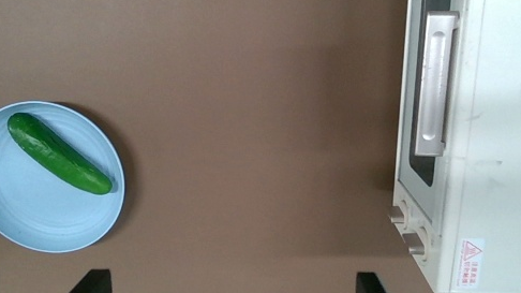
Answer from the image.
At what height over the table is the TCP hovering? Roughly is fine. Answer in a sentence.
To bring its tips level with the table, the hand must descend 0.43 meters.

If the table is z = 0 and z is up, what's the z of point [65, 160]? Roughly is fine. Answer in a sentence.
Relative to the table, the height of point [65, 160] is 0.04 meters.

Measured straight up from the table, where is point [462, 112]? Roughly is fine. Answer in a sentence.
Point [462, 112] is 0.21 meters above the table.

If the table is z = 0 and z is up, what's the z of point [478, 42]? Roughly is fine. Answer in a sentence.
Point [478, 42] is 0.21 meters above the table.

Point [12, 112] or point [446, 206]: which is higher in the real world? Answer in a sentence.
Of point [12, 112] and point [446, 206], point [446, 206] is higher.

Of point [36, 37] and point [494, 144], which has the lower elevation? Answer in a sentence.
The one that's lower is point [36, 37].

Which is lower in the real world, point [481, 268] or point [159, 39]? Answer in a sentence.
The one that's lower is point [159, 39].

